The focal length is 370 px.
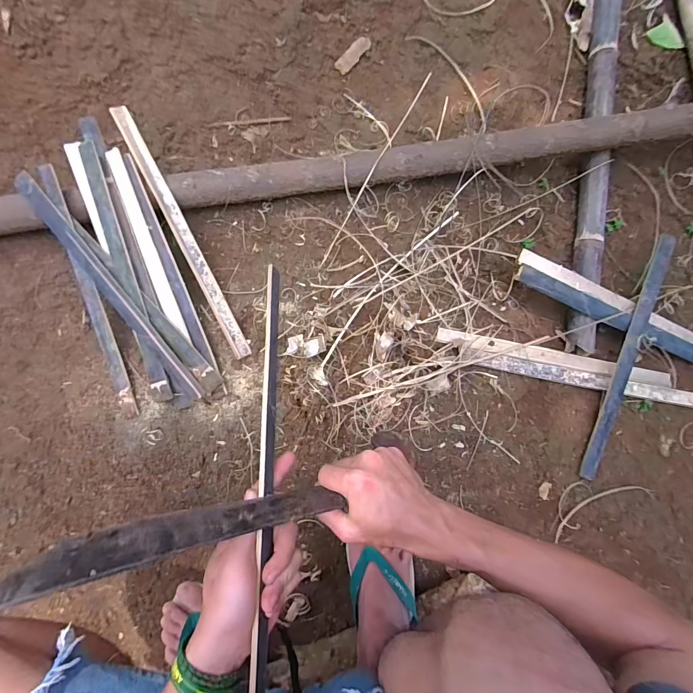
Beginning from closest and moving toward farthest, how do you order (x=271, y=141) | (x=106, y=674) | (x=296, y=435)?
1. (x=106, y=674)
2. (x=296, y=435)
3. (x=271, y=141)

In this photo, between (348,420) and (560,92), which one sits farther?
(560,92)

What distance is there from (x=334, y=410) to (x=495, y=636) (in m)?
0.441

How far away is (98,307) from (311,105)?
53.2cm

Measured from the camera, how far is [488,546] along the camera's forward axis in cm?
33.7

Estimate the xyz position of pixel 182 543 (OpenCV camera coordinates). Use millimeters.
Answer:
(-122, 146, 271)

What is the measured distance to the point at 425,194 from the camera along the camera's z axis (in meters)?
0.695

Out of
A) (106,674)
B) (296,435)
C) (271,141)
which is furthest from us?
(271,141)

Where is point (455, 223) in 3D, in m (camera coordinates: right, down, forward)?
(0.207, -0.234, 0.695)

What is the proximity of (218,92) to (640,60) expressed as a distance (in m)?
0.835

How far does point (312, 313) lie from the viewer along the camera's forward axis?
2.134 ft

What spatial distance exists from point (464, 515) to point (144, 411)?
531 millimetres

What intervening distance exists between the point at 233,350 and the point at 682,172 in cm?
93.3

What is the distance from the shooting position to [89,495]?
2.037 feet

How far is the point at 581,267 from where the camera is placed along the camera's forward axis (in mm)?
676

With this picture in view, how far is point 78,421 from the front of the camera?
625mm

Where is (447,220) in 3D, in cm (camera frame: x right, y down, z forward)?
(18.3, -22.9, 66.6)

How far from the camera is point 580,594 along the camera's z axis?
32.5cm

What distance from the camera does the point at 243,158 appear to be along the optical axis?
68.7 cm

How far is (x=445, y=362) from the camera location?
629 millimetres

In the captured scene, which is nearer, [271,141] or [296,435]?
[296,435]

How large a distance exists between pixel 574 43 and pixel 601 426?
0.751 m
